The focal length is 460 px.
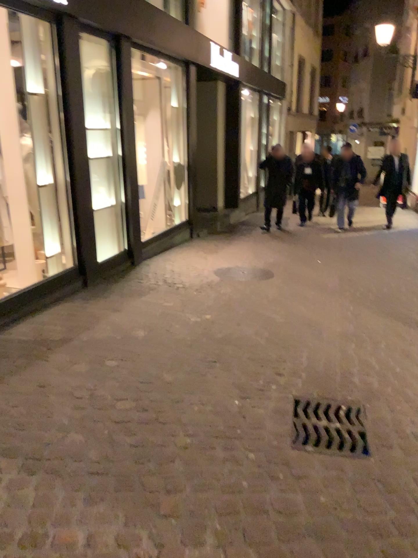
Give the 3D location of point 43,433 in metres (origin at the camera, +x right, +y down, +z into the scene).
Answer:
(-0.80, 0.78, 2.23)

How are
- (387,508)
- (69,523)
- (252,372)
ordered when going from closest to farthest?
(69,523) < (387,508) < (252,372)

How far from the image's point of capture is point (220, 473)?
1.99 m

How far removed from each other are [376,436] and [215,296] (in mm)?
2341

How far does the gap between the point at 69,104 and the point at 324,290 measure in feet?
10.1

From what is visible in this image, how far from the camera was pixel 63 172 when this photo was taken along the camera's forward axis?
14.4 ft

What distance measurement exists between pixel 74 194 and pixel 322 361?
2.80 m

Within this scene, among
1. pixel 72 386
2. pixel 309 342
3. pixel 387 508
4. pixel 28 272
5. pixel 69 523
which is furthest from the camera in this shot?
pixel 28 272

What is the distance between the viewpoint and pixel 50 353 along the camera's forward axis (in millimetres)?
3131

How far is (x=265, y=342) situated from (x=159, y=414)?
121cm

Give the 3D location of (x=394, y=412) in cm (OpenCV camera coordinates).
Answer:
(102, 76, 252)

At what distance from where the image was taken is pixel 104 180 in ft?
15.7

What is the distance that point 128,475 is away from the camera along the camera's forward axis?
6.41ft

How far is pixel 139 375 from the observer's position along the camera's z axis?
286 cm

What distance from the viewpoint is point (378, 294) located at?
4.70 metres

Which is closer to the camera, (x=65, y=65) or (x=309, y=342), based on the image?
(x=309, y=342)

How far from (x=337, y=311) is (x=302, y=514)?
2553 millimetres

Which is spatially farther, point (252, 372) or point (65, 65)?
point (65, 65)

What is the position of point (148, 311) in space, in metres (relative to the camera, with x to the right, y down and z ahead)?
(-0.52, 0.34, 3.99)

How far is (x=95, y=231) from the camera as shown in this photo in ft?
15.6

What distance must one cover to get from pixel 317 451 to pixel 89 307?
97.9 inches

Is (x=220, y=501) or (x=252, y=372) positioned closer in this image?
(x=220, y=501)

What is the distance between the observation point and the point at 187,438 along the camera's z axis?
2.23 metres
